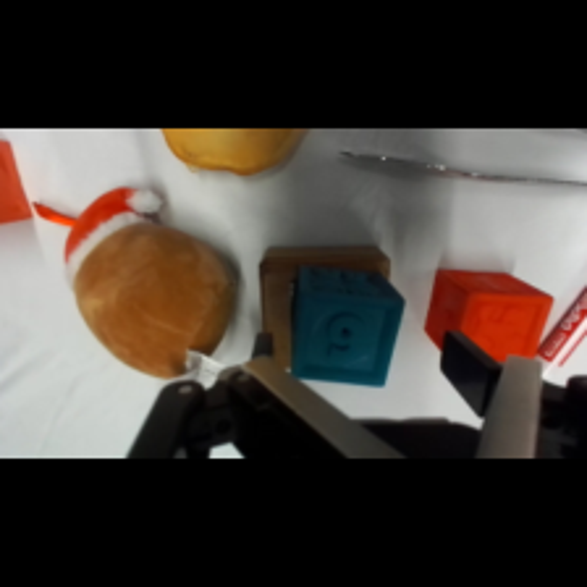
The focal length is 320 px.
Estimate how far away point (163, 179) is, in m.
0.232
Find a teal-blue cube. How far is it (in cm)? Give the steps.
Position in the image: (344, 323)
Edges: (294, 321), (396, 332)
Span in the image = √((396 − 294)² + (332 − 321)²) = 103 px
Physical span ≈ 5.7 cm
Depth = focal length × physical span / span in the image = 320 × 5.7 / 103 = 17.7 cm
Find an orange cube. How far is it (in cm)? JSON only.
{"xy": [501, 315], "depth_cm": 21.2}
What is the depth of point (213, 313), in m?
0.208
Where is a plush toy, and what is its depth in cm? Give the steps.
Position in the image: (242, 150)
Edges: (176, 151), (289, 151)
Span in the image = 289 − 176 = 113 px
Physical span ≈ 7.1 cm
Depth = focal length × physical span / span in the image = 320 × 7.1 / 113 = 20.1 cm
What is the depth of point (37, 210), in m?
0.234
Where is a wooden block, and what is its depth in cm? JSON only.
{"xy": [279, 265], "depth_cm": 21.5}
